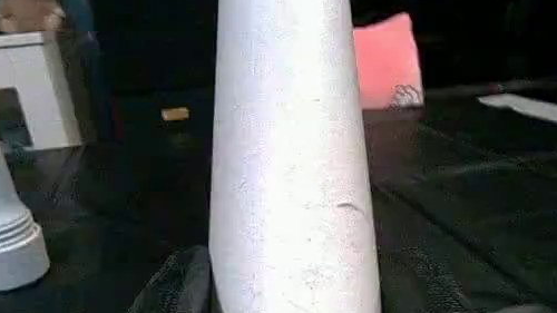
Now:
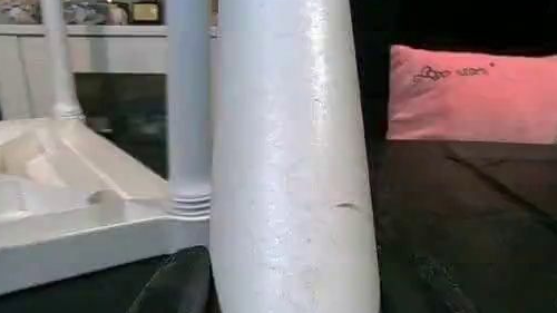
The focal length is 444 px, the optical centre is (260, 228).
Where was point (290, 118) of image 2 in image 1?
moved
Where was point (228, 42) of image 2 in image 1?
moved
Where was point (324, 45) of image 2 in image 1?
moved
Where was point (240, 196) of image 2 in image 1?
moved
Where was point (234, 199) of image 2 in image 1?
moved
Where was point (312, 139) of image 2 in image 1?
moved
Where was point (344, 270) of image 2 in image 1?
moved
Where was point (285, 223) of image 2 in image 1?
moved
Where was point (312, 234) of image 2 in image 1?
moved
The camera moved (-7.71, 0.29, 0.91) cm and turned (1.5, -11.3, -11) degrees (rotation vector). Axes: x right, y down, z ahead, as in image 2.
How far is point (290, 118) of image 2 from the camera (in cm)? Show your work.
In image 1: it moved, so can't triangulate
Depth by eye ≈ 10.3 cm
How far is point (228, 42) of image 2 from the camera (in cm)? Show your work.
In image 1: it moved, so can't triangulate
Depth by eye ≈ 11.8 cm
